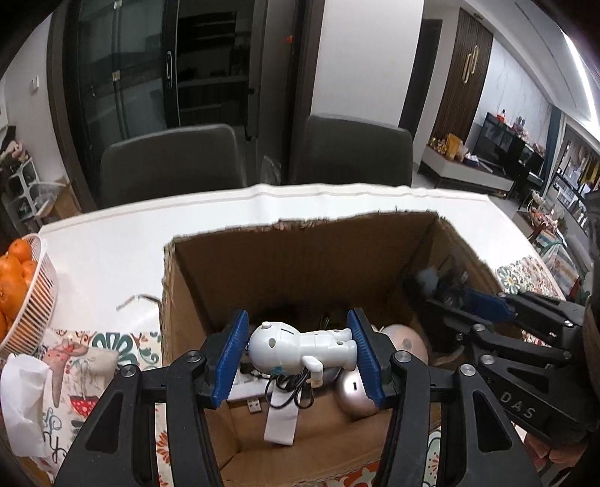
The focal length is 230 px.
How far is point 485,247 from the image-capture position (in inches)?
16.20

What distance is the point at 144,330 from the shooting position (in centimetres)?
23.0

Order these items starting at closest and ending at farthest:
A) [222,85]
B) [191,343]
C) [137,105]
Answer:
[191,343] → [137,105] → [222,85]

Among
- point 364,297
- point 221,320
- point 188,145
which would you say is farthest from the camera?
point 188,145

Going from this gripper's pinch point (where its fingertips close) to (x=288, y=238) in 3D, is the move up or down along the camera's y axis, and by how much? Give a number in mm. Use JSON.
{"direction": "up", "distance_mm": 46}

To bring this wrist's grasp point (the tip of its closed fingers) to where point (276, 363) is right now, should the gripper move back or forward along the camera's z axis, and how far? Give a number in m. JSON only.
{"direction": "back", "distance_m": 0.039}

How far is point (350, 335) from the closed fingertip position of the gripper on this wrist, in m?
0.039

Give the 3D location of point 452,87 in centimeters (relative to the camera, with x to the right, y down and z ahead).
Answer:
(168.4, -182.5, 157.1)

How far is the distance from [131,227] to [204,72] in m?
3.015

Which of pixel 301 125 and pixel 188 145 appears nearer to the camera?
pixel 188 145

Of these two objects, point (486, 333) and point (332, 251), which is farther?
point (332, 251)

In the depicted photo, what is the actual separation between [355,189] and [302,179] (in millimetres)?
211

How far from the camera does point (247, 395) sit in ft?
0.588

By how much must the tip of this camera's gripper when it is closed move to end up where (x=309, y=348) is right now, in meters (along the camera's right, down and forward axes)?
(0.006, 0.007, -0.035)

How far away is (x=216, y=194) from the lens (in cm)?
42.9

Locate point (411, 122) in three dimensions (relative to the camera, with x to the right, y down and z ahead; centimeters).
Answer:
(145.0, -168.1, 231.7)

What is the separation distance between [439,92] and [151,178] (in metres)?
2.796

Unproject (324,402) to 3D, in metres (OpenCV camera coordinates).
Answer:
(0.027, 0.148, 0.197)

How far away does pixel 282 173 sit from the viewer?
60.17 inches

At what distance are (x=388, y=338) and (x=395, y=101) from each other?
148.0 centimetres

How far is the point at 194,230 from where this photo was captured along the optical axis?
35.7 centimetres

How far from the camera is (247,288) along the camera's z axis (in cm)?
19.0

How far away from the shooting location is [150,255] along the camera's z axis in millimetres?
312

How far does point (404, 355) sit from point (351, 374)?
14.8 centimetres

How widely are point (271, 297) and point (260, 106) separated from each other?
1.374m

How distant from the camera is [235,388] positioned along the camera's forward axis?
0.600 ft
